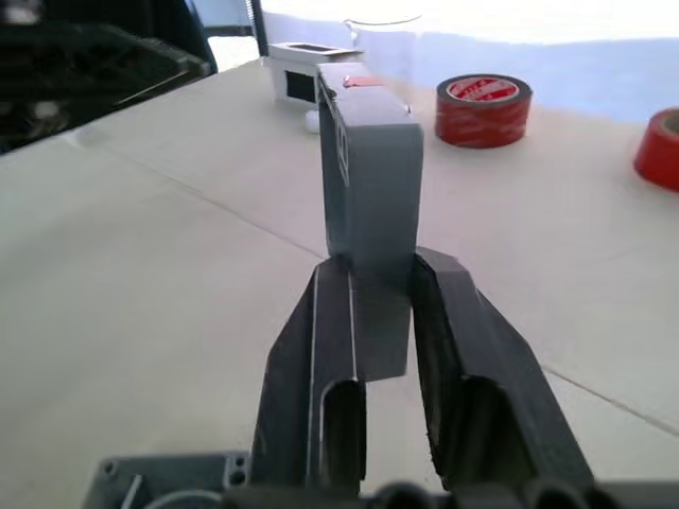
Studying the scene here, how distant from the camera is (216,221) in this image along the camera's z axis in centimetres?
42.5

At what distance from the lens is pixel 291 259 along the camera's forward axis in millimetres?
365

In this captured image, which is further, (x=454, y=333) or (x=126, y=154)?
(x=126, y=154)

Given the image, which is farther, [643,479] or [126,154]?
[126,154]

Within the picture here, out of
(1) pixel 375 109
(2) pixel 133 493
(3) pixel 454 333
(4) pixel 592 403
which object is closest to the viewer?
(3) pixel 454 333

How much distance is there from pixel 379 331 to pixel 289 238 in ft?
0.990

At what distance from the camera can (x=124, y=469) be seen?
18.8cm

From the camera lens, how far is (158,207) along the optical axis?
1.486ft

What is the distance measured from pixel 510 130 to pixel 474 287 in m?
0.457

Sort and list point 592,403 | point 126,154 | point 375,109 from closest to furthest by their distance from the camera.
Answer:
point 375,109 < point 592,403 < point 126,154

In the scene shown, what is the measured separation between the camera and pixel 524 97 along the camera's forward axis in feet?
1.503

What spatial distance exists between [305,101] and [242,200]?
0.239m

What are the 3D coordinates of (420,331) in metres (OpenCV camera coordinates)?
(0.015, 0.015, 0.079)

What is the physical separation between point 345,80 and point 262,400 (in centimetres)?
8.4

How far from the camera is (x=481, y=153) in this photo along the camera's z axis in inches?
18.79

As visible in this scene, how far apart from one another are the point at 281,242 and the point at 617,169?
359 mm

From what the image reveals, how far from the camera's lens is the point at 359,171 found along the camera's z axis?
80mm

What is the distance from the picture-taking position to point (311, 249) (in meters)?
0.371

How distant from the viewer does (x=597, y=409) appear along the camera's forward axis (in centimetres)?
23.2

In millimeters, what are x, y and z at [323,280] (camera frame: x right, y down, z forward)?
(-4, 6, 81)

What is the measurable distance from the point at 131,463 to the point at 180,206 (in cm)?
31.1

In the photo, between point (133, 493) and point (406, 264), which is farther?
point (133, 493)

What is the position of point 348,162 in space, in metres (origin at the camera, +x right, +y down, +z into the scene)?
(0.001, -0.017, 0.080)
